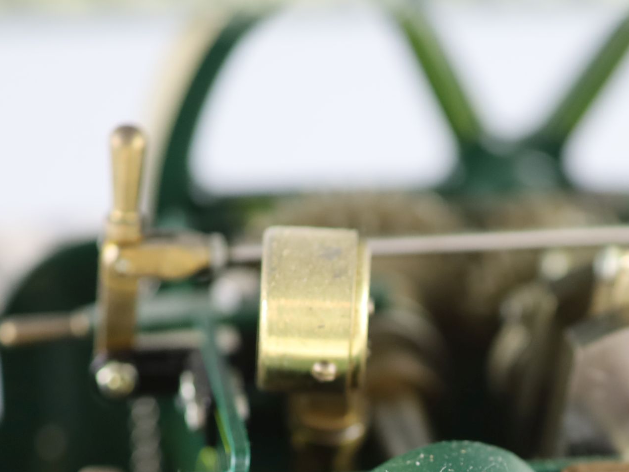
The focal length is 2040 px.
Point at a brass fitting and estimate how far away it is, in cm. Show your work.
Location: (139, 249)
Opposite edges: (130, 351), (142, 133)
Size in pixels = sqrt((142 - 130)**2 + (351 - 133)**2) = 218 px
Real size ~ 2.2 cm
Distance from the camera = focal length * real size / size in pixels = 2040 * 2.2 / 218 = 20.6 cm
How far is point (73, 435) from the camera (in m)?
0.280
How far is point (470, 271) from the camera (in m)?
0.279
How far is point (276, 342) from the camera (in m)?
0.198
